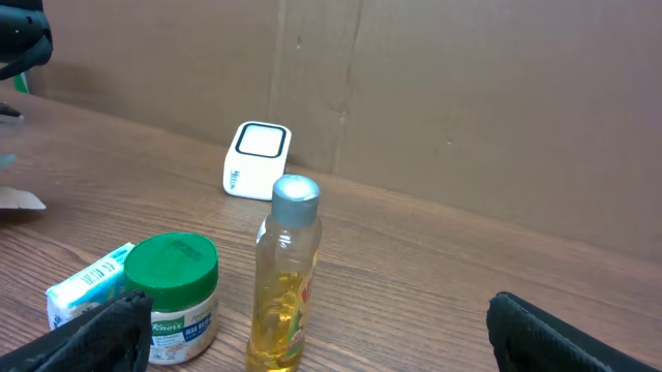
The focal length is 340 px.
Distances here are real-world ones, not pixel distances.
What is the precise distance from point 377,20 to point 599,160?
41.5 cm

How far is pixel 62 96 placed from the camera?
0.822m

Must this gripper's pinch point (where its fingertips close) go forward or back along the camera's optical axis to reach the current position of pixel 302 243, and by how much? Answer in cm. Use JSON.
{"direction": "forward", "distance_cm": 12.6}

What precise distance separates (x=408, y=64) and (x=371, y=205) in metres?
0.240

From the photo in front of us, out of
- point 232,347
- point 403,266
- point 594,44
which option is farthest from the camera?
point 594,44

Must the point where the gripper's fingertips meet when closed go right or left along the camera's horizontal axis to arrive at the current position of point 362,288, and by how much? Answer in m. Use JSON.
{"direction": "right", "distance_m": 0.039}

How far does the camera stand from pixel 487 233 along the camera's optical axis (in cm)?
54.4

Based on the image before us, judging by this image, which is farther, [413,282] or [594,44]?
[594,44]

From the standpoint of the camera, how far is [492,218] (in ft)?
1.957

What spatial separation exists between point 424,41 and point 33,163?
639 mm

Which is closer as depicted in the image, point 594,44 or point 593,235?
point 594,44

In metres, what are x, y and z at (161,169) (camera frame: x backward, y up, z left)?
(-0.559, 0.024, 0.278)

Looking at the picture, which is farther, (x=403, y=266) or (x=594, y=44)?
(x=594, y=44)

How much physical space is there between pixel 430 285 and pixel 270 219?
0.847ft

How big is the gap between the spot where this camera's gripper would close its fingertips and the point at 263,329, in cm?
17.6

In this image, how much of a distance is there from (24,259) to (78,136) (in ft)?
1.225

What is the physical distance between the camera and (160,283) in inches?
8.99

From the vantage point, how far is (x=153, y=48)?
2.264 ft

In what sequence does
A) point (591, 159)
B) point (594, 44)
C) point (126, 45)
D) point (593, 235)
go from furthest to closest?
point (126, 45), point (593, 235), point (591, 159), point (594, 44)

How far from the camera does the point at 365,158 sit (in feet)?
2.071

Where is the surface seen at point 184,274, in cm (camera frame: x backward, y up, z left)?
(-24.0, -6.5, 10.3)

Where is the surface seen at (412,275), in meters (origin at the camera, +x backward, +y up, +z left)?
(-0.412, -0.112, -0.104)

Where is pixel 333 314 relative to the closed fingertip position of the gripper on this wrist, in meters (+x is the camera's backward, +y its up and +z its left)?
(-0.242, -0.096, -0.006)

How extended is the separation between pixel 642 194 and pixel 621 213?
0.130 ft

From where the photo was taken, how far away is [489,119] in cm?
54.5

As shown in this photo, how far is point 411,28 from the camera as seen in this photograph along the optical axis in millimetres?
532

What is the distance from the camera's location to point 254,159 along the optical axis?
0.507m
